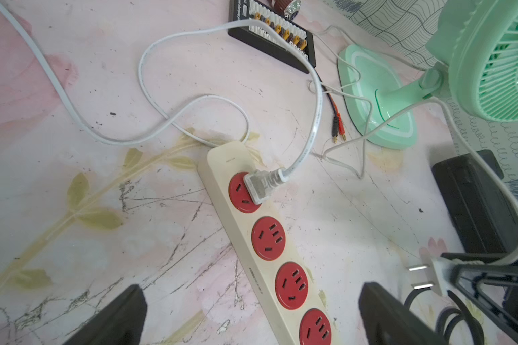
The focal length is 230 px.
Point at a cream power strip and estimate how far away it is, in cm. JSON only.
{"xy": [285, 290], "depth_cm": 20.2}
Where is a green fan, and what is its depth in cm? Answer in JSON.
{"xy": [505, 41], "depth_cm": 23.4}
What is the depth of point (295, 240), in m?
0.26
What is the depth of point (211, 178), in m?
0.21
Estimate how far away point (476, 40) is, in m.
0.25
